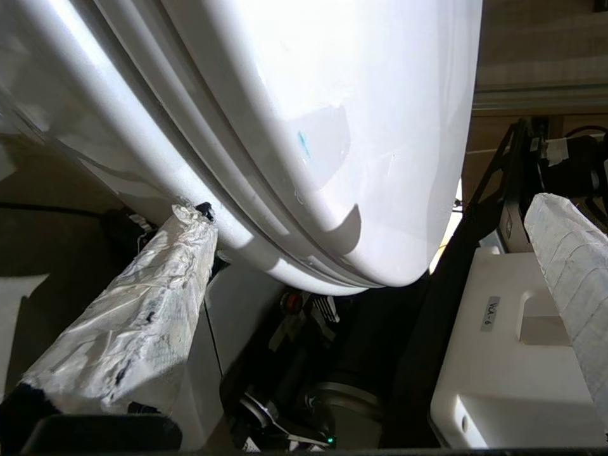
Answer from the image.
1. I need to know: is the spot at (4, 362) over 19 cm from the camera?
yep
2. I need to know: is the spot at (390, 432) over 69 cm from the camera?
nope
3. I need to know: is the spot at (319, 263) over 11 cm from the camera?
yep
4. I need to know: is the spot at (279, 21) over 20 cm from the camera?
nope
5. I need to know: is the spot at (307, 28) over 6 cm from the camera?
yep
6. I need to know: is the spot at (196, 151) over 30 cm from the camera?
nope
